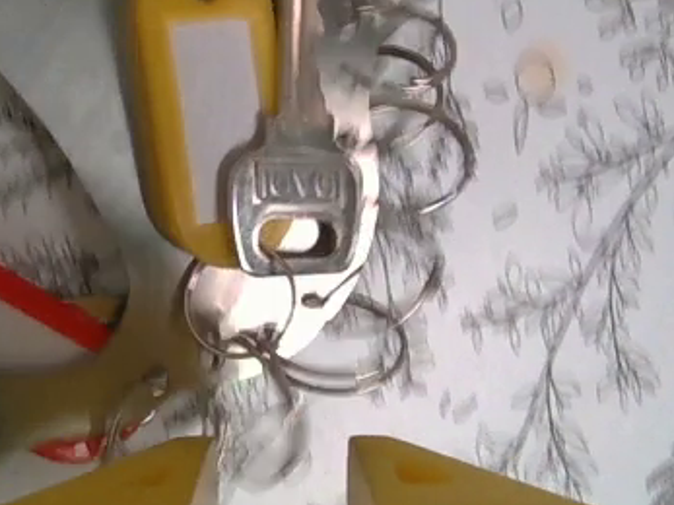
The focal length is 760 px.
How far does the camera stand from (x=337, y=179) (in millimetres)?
119

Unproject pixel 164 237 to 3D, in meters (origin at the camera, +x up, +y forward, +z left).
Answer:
(0.002, 0.118, 0.027)

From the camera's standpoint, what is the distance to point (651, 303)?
16.4cm

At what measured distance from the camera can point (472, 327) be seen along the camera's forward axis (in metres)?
0.149

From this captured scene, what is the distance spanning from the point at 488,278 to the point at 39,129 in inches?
3.42

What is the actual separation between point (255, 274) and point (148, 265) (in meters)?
0.019

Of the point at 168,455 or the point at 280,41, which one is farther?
the point at 280,41

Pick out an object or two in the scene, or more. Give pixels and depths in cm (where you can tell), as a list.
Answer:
- floral tabletop (651, 214): 16.3 cm
- keyring (399, 115)
- silver key (300, 202): 11.6 cm
- yellow tag (195, 98): 10.9 cm

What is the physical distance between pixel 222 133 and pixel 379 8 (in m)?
0.045

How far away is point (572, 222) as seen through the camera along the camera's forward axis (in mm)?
156

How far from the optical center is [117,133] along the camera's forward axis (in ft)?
0.384

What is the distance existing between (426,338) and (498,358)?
16 millimetres

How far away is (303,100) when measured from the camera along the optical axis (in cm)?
11.6

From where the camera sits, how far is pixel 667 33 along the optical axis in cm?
16.3

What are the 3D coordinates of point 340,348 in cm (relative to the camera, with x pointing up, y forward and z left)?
(-1.7, 13.9, 0.0)

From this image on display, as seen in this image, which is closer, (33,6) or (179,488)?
(179,488)

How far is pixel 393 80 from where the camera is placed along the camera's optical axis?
140 mm

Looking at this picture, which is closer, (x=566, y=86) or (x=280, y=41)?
(x=280, y=41)
